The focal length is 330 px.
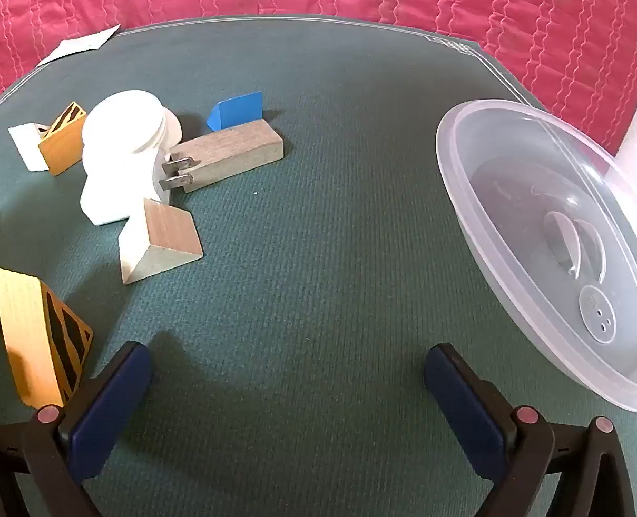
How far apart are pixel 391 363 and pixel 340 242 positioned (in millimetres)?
60

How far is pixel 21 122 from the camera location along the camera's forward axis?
21.1 centimetres

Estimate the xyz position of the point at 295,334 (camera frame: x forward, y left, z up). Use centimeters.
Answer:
(12.1, 0.8, -2.9)

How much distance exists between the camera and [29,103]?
0.237 m

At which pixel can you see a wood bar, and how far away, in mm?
(228, 154), 159 mm

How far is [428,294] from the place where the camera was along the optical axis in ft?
0.448

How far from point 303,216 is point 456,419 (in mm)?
111

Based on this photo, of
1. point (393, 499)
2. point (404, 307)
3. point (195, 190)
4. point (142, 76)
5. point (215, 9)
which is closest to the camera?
point (393, 499)

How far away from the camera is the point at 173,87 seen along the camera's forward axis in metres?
0.236

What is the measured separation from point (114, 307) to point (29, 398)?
0.057 meters

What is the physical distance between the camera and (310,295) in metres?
0.131

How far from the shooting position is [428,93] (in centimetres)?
25.9

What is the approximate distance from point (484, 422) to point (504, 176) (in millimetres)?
172

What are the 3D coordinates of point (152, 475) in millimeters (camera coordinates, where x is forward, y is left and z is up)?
(82, 55, -76)

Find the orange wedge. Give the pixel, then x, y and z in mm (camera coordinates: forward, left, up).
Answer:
(41,338), at (78, 93, -29)

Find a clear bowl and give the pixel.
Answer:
(523,146)

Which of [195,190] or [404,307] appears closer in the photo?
[404,307]

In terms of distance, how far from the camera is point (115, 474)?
0.079m

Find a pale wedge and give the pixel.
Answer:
(160,241)

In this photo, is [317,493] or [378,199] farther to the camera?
[378,199]

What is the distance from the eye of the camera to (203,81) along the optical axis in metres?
0.242
